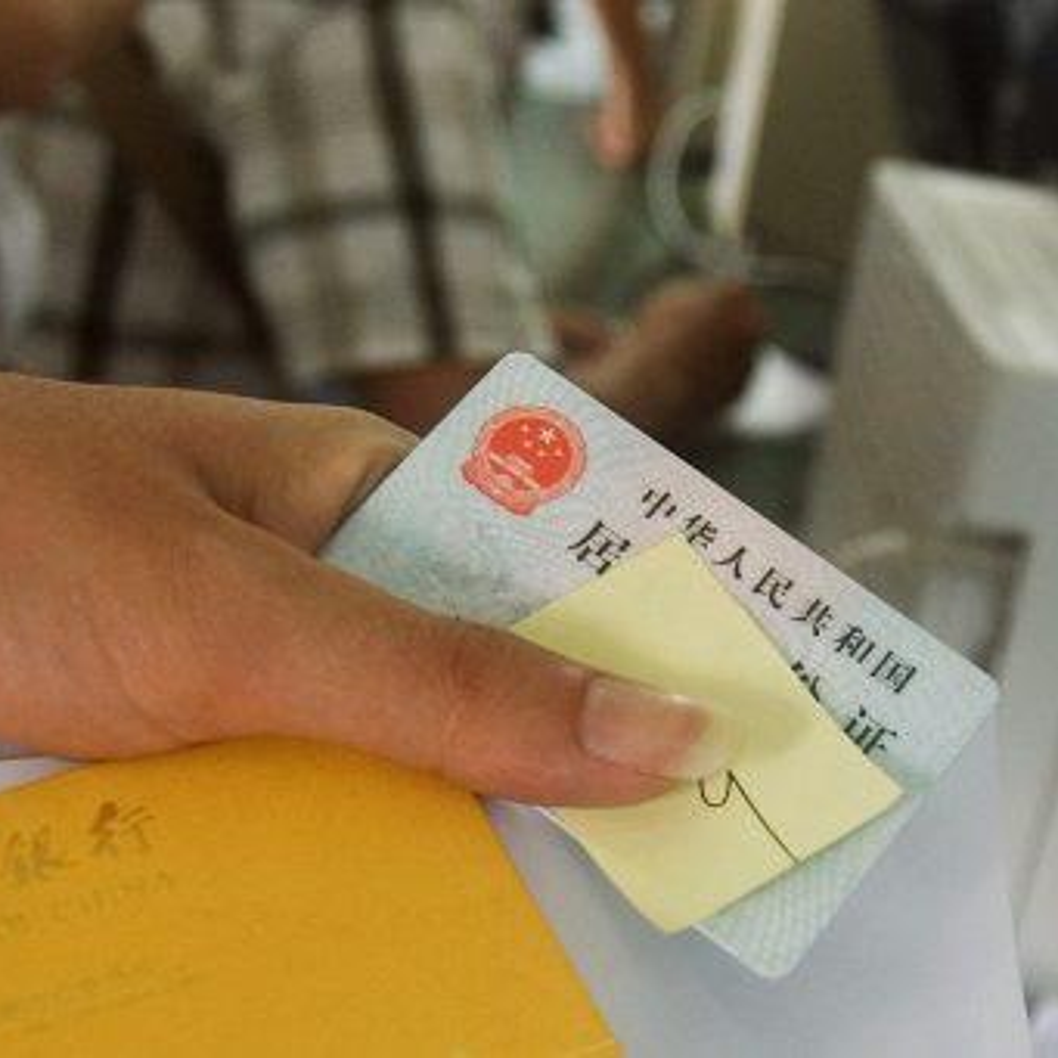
The yellow sticky note at 767,764 has a depth from the camera of 13.8 inches.
The distance between the lens and the point at 774,612 is 14.0 inches.
The point at 395,479 lies at roughly 14.5 inches from the camera.
Along the camera's viewing axis, the point at 674,640 is 14.1 inches out.
Looking through the camera, the point at 662,510 is about 14.2 inches away.
The distance from the yellow sticky note at 767,764 to the point at 395,479 is 2.8 inches.
